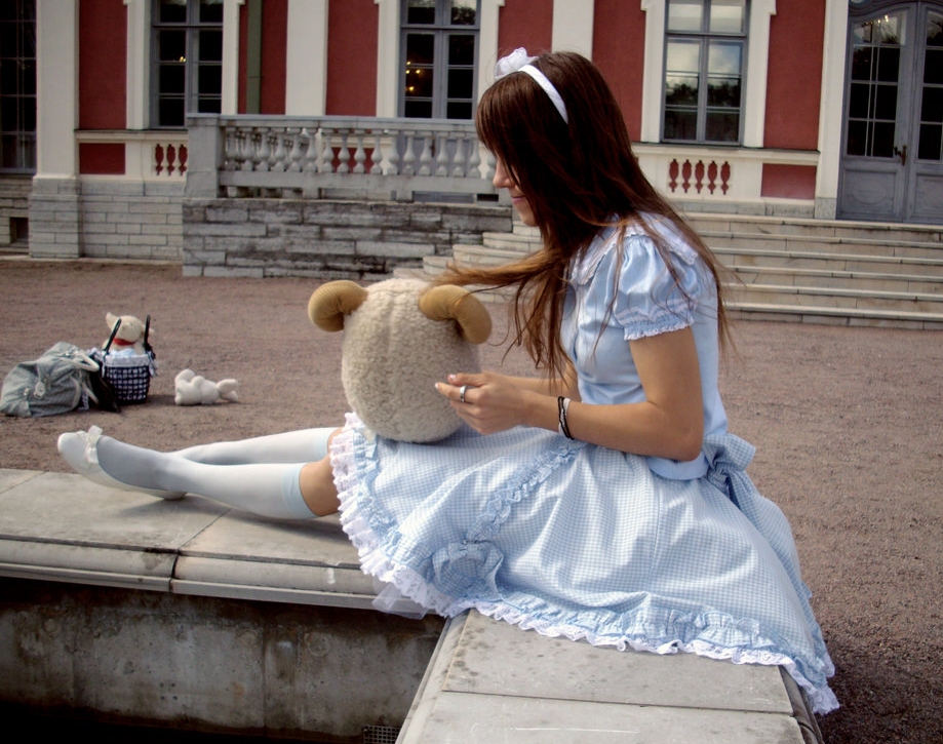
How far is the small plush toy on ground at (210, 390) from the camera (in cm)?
525.8
